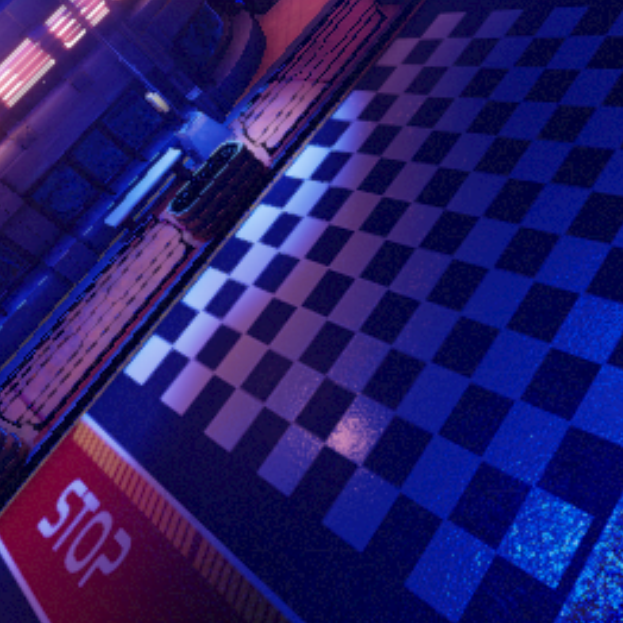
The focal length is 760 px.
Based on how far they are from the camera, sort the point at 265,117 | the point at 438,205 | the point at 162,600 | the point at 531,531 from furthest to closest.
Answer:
the point at 265,117, the point at 438,205, the point at 162,600, the point at 531,531

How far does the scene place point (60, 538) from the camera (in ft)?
49.3

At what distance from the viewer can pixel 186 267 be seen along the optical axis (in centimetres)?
1773

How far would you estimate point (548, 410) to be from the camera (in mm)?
9757

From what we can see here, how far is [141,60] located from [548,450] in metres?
15.1

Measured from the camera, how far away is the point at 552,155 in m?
12.5

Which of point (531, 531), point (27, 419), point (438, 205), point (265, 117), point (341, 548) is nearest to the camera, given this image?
point (531, 531)

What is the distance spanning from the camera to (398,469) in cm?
1086

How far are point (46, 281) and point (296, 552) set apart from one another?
1177 cm

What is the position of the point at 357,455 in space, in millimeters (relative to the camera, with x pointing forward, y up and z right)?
(11512, -2089, 781)

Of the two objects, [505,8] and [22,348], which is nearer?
[505,8]

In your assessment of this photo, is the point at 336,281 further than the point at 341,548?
Yes

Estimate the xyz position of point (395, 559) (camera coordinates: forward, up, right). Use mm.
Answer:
(10063, -3171, 1173)

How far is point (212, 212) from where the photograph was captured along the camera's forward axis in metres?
17.7

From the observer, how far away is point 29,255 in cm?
2055

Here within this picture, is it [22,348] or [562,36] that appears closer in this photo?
[562,36]

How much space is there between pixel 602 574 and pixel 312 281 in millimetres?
8100

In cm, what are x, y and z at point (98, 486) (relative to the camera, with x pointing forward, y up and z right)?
(1524, -310, -365)

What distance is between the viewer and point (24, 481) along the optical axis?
16.9 m

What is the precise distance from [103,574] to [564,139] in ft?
34.6

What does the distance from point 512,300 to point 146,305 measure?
30.3 feet

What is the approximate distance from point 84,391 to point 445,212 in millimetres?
8593

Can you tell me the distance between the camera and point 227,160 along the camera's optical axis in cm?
1782
